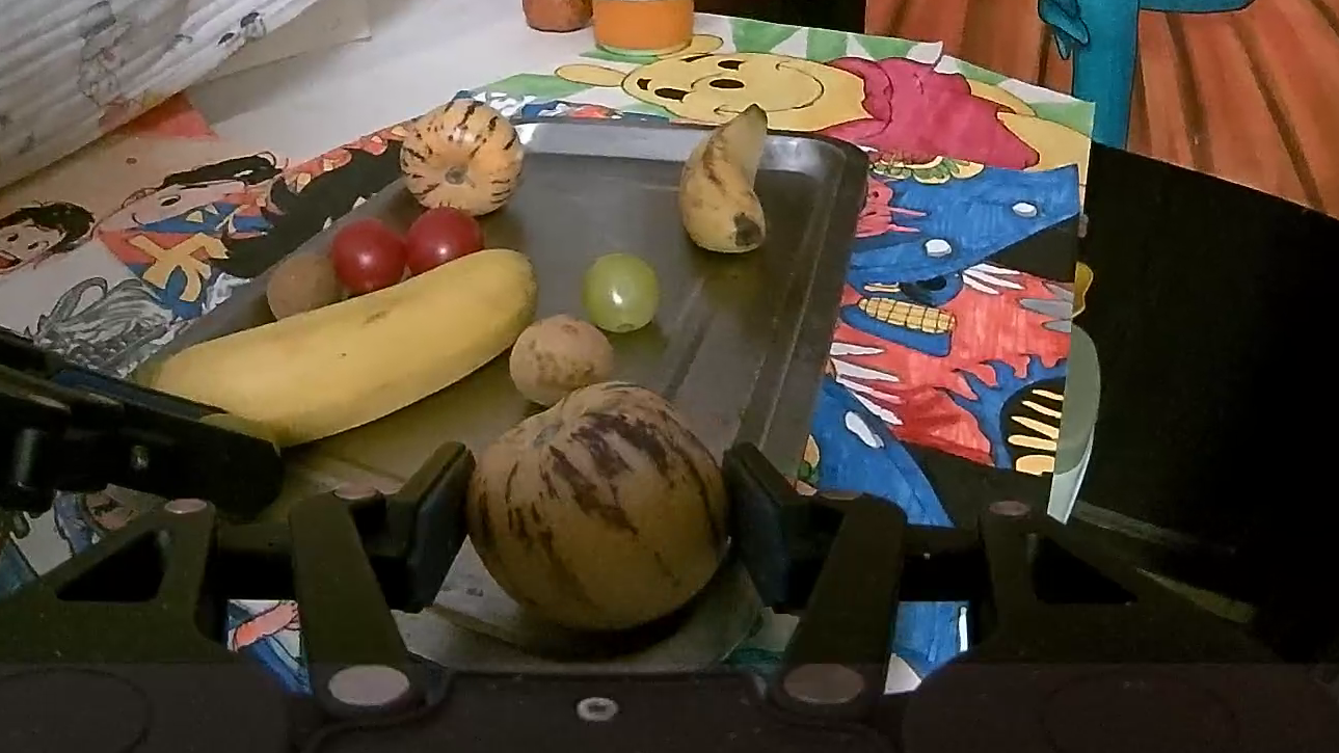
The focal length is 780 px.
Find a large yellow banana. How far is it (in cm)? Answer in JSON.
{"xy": [326, 372], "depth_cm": 20.8}
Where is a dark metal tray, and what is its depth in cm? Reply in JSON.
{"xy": [735, 348], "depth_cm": 24.6}
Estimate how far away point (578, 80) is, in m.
0.532
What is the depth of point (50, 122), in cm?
37.0
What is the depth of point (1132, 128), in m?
0.645
